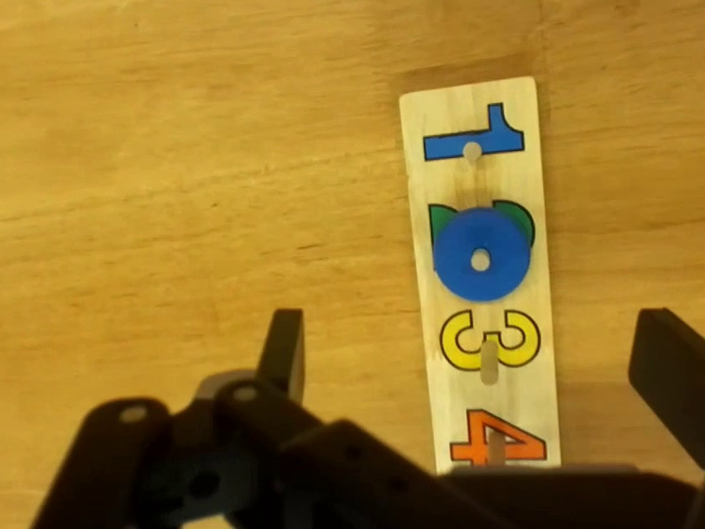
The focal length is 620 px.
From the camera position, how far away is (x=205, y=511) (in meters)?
0.12

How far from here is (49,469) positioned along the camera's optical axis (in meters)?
0.34

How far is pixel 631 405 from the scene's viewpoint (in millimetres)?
266

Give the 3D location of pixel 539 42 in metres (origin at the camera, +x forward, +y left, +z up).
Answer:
(0.245, -0.075, 0.089)

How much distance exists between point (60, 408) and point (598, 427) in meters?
0.27

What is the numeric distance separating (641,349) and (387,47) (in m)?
0.16

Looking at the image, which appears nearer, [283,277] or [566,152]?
[566,152]

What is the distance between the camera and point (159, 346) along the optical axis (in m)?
0.31

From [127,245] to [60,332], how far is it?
0.06m

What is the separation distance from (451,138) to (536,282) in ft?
0.23

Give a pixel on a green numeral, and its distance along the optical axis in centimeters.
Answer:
[518, 212], 25.4 centimeters

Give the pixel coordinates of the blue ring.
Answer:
[482,284]

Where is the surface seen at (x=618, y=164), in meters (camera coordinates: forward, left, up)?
(0.247, -0.108, 0.040)

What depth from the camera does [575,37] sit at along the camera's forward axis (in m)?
0.24

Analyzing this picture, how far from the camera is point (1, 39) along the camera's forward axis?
29.8 centimetres

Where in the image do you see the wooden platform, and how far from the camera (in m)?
(436, 183), 0.259 m

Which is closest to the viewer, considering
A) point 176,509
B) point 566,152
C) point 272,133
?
point 176,509

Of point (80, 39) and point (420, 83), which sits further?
point (80, 39)

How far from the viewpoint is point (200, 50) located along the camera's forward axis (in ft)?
0.91

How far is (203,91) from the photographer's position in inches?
10.99
